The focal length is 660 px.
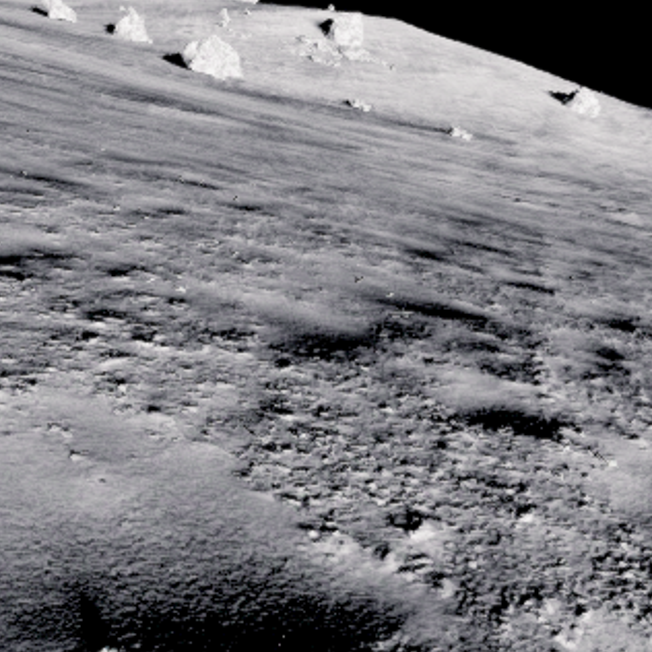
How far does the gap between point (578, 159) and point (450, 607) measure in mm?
50256

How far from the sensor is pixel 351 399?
343 cm

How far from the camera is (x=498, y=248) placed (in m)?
9.67

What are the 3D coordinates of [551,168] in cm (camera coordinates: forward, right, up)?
(3679, 1139, 801)

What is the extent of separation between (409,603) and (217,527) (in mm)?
658

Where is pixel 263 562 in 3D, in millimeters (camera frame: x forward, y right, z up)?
(2039, -205, -753)

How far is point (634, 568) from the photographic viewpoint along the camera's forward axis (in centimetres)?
266

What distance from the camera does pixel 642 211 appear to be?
2487 centimetres

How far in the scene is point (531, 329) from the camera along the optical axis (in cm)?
581

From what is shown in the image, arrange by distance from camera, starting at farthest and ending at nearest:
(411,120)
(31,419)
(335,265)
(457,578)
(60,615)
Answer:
1. (411,120)
2. (335,265)
3. (31,419)
4. (457,578)
5. (60,615)

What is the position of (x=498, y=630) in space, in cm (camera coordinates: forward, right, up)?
(207, 53, -95)

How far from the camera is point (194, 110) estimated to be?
19.4 meters

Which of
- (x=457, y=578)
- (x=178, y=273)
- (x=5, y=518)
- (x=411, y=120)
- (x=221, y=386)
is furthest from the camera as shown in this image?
(x=411, y=120)

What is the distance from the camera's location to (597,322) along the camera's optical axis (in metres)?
6.73

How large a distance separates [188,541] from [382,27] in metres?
80.4

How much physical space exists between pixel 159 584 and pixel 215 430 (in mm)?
975

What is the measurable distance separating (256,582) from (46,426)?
1.06 metres

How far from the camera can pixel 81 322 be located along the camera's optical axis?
11.1 ft

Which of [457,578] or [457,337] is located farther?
[457,337]

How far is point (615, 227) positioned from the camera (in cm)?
1790

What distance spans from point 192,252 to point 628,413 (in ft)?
10.8

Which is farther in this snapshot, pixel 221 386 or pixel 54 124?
pixel 54 124

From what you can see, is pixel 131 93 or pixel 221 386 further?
pixel 131 93
